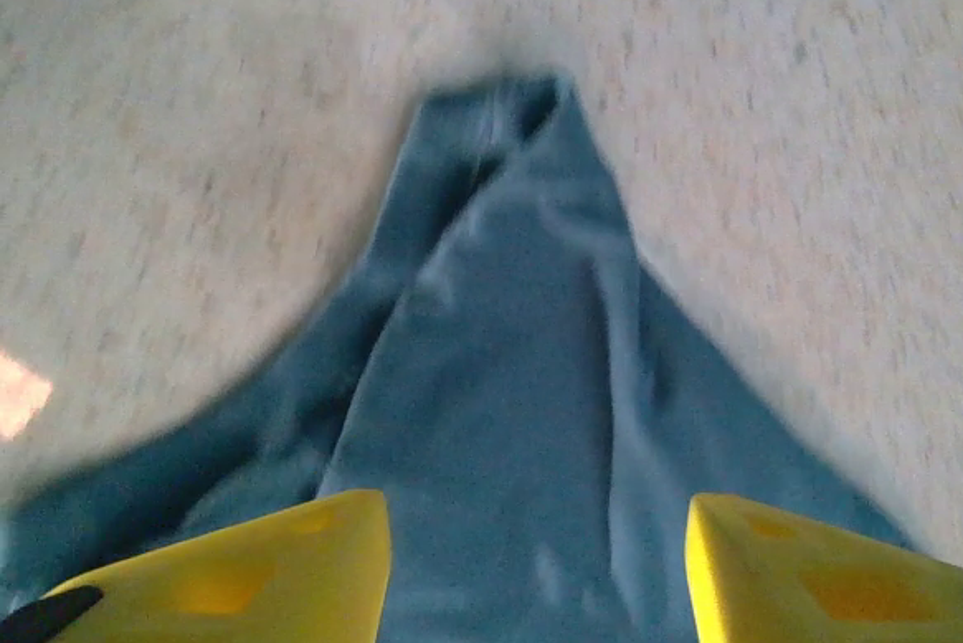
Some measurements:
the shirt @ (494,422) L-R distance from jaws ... Left 1.4 centimeters
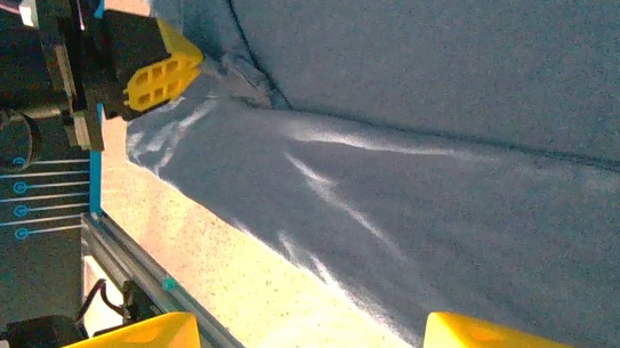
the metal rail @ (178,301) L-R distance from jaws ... Left 13.5 centimeters
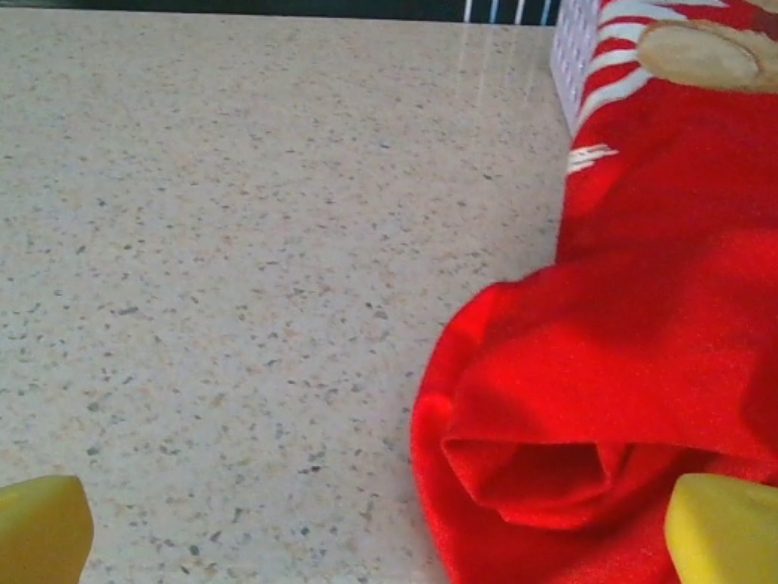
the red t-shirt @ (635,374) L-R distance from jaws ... Right 5.4 centimeters
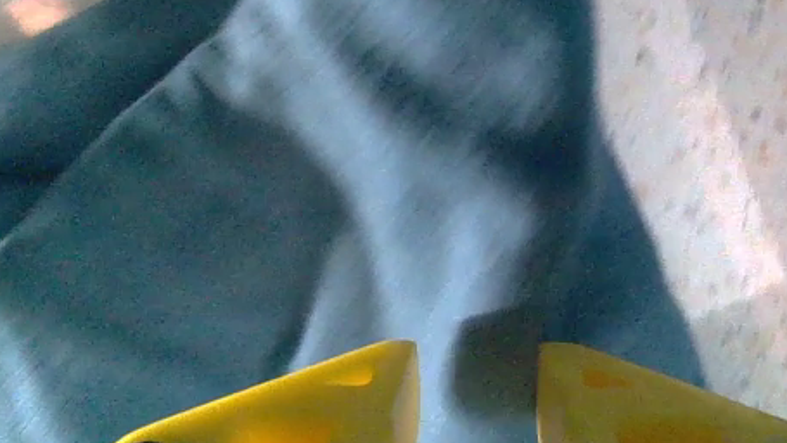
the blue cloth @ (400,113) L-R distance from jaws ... Left 1.3 centimeters
